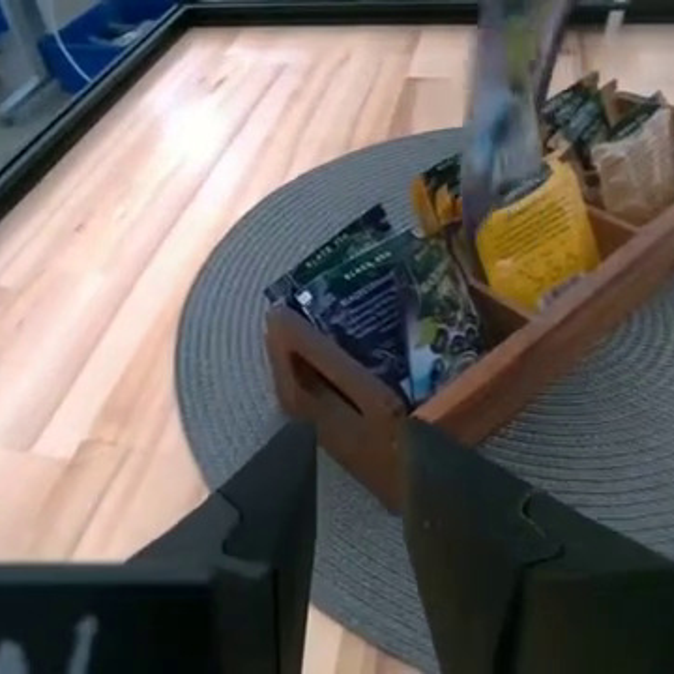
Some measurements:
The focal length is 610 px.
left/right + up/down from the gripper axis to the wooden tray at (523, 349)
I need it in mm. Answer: You'd move 73 mm to the right and 25 mm down.
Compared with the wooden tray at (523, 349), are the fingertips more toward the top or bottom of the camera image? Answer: The fingertips are nearer the bottom of the camera image than the wooden tray at (523, 349).
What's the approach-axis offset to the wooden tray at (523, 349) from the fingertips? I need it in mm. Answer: Something like 118 mm.
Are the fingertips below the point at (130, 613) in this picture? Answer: No.
